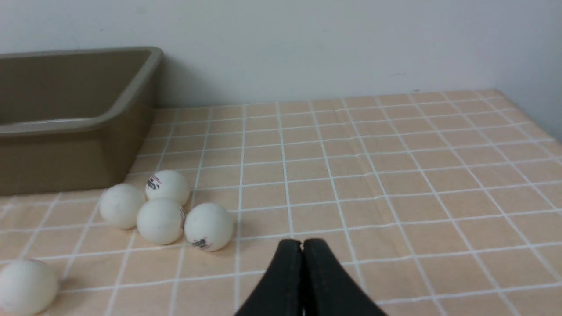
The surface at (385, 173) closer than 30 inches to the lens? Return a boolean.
True
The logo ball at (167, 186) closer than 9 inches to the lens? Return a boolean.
False
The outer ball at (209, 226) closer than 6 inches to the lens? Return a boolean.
False
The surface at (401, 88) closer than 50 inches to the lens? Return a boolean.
True
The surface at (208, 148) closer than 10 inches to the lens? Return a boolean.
False
